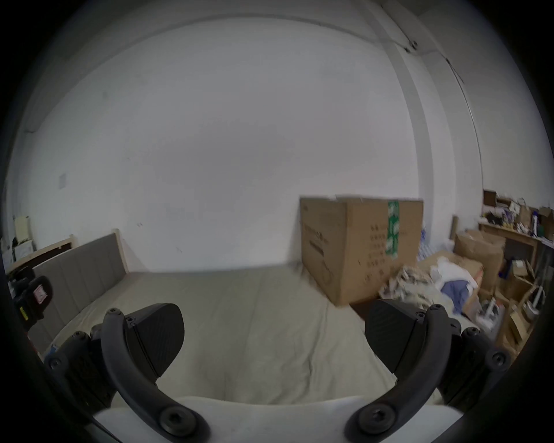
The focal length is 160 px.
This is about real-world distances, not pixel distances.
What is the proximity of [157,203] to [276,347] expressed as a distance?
117.7cm

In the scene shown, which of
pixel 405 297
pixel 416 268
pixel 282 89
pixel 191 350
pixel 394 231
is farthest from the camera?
pixel 282 89

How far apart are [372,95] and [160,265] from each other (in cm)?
244.1

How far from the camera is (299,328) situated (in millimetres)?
558

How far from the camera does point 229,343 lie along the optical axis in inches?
18.92

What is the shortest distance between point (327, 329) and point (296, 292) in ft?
1.010

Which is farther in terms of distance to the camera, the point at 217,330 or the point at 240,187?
the point at 240,187

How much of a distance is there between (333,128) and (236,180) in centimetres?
85.7

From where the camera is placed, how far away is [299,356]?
423mm

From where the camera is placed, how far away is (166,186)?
0.992 meters

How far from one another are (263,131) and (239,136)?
0.570 ft

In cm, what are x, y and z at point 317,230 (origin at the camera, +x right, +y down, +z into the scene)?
(22.3, 4.4, 88.8)

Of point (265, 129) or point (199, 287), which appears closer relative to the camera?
point (199, 287)

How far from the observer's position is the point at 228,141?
1.016 metres

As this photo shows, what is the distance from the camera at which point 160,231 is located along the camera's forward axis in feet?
3.394

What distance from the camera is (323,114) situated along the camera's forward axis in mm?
1075

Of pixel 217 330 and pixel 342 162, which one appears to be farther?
pixel 342 162

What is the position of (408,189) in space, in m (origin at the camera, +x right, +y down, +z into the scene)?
(1.353, -0.332, 1.322)

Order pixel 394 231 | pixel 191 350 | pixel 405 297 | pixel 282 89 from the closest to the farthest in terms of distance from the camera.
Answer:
pixel 191 350, pixel 405 297, pixel 394 231, pixel 282 89

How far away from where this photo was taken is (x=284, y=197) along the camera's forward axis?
1145 millimetres

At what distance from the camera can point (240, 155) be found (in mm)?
1047

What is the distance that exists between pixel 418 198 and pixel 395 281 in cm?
136.2

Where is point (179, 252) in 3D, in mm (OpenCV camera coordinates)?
(-733, 230, 1085)
